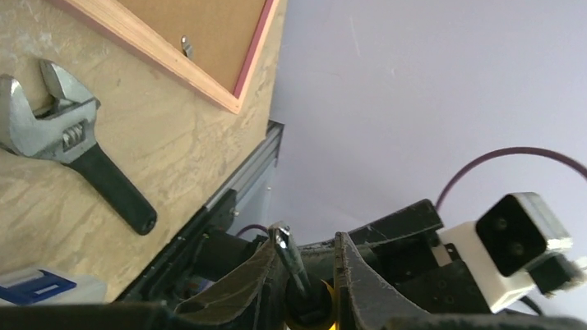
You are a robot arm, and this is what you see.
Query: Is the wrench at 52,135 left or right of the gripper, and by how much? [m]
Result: For the wrench at 52,135: 0.135 m left.
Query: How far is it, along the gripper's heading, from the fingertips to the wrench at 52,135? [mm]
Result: About 55 mm along the axis.
